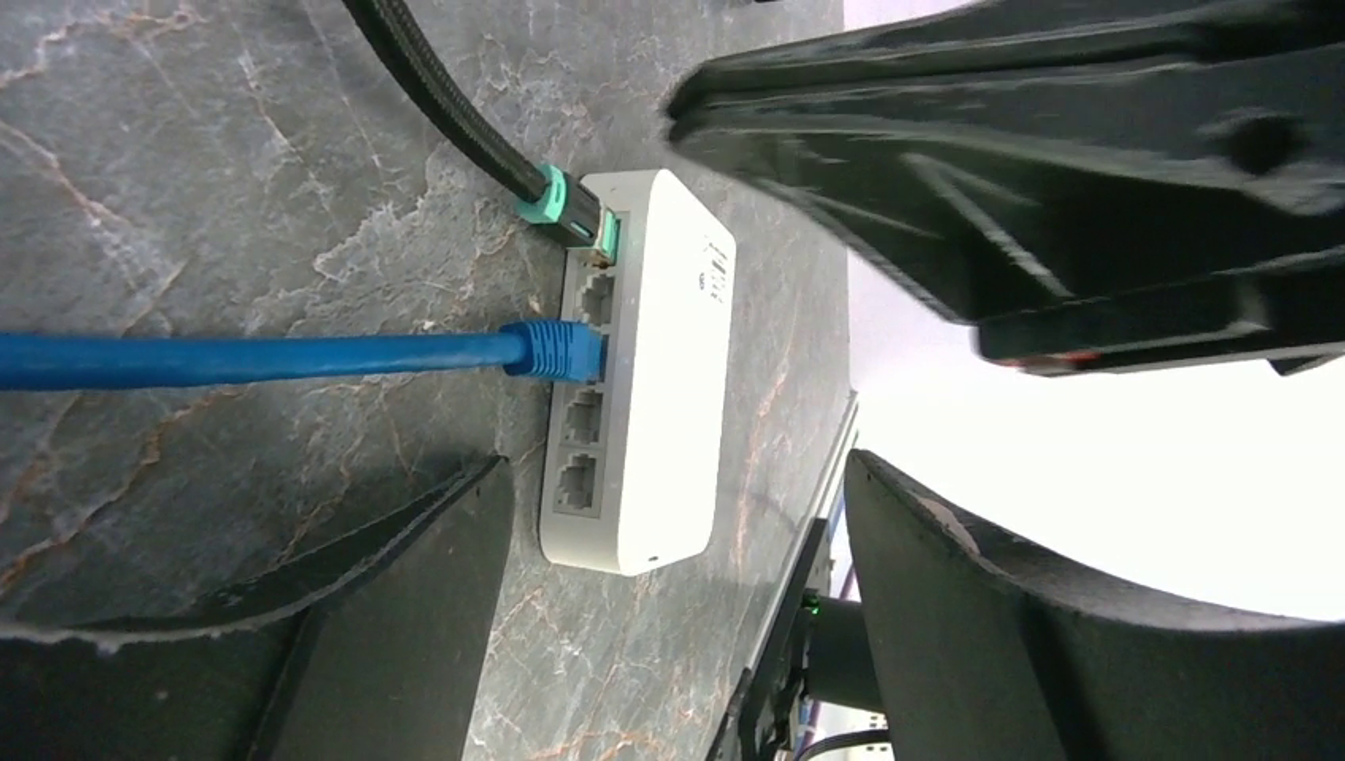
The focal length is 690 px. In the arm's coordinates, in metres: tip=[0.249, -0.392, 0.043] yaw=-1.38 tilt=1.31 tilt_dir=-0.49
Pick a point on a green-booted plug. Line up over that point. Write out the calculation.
Green-booted plug: at (562, 203)
Going straight down, the gripper lands at: (526, 459)
Gap right in the image ≈ -0.014 m, after correcting for the viewing angle (in raw pixels, the point is right of the landing spot)
Gap up in the image ≈ 0.057 m
Image right, in the arm's axes = (cos(yaw), sin(yaw)) = (cos(-1.38), sin(-1.38)) = (0.190, -0.982)
Image up, in the arm's axes = (-sin(yaw), cos(yaw)) = (0.982, 0.190)
Move = gap right · image right + gap up · image up = -0.014 · (0.190, -0.982) + 0.057 · (0.982, 0.190) = (0.053, 0.025) m
New position = tip + move = (0.249, -0.392) + (0.053, 0.025) = (0.302, -0.367) m
Distance to move = √(0.053² + 0.025²) = 0.059 m
Lined up before moving (within 0.02 m)? 0.059 ≥ 0.02, so no
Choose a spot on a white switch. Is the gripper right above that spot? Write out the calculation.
White switch: at (657, 365)
Going straight down, the gripper lands at: (526, 459)
Gap right in the image ≈ 0.022 m
Gap up in the image ≈ 0.022 m
Image right, in the arm's axes = (cos(yaw), sin(yaw)) = (cos(-1.38), sin(-1.38)) = (0.190, -0.982)
Image up, in the arm's axes = (-sin(yaw), cos(yaw)) = (0.982, 0.190)
Move = gap right · image right + gap up · image up = 0.022 · (0.190, -0.982) + 0.022 · (0.982, 0.190) = (0.026, -0.017) m
New position = tip + move = (0.249, -0.392) + (0.026, -0.017) = (0.275, -0.409) m
Distance to move = √(0.026² + (-0.017)²) = 0.031 m
Lined up (within 0.02 m)? 0.031 ≥ 0.02, so no
